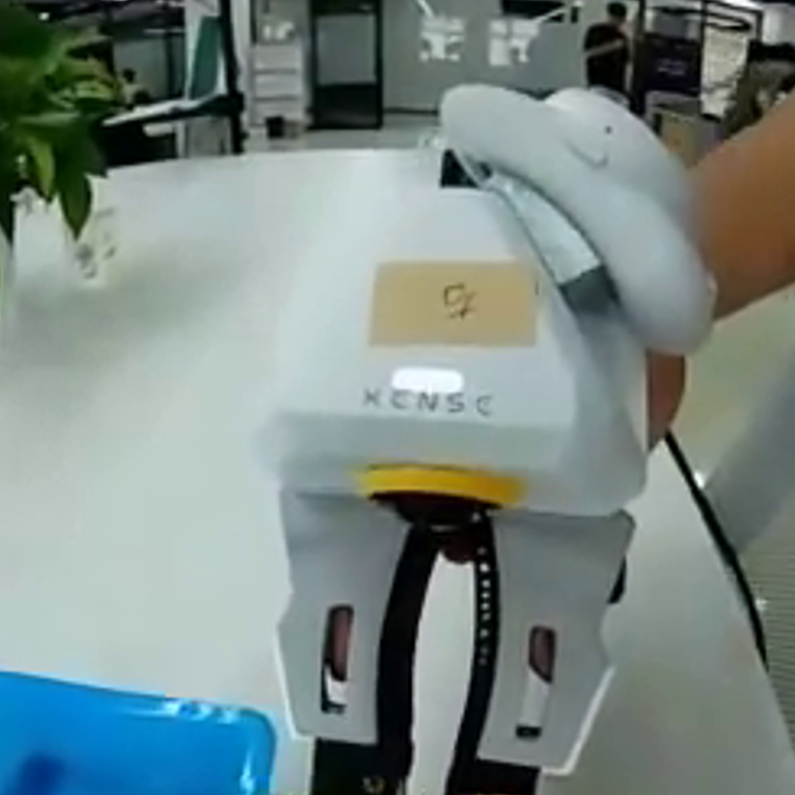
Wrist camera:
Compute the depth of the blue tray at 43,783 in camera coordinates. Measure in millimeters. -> 227 millimeters
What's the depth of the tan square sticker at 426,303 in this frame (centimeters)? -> 10 centimeters
